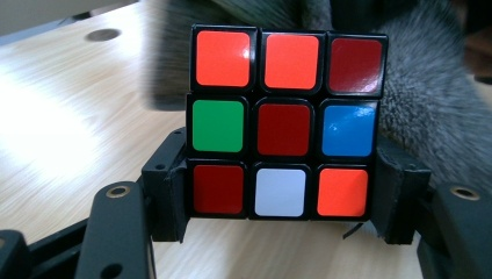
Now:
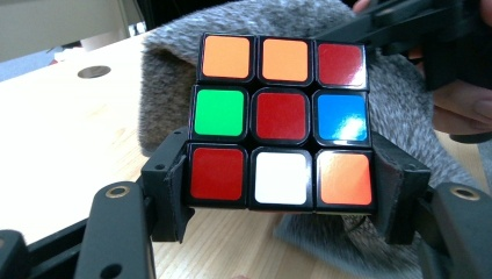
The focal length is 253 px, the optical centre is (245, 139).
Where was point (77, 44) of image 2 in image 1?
[87, 15]
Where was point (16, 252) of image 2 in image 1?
on the gripper
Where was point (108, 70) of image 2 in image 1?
[119, 33]
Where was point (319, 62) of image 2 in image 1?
moved
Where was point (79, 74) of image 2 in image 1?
[86, 38]
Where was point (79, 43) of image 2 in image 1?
[88, 14]
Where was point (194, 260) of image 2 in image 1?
[203, 236]
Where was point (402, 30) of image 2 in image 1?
out of view
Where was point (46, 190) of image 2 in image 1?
[50, 154]
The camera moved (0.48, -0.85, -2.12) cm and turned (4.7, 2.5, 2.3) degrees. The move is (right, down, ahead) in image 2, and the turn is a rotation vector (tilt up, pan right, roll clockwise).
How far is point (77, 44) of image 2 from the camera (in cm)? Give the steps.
Same point in image 1: (87, 15)
Lens distortion: small
Without the rotation = (87, 15) rotated by (-4.7, -2.5, -2.3) degrees = (73, 43)
Parallax in x = 73 - 77 = -4 px, too small to triangulate
Depth by eye ≈ 178.6 cm
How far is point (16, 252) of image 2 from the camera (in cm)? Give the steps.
Same point in image 1: it moves with the camera, so can't triangulate
Depth by eye ≈ 5.3 cm
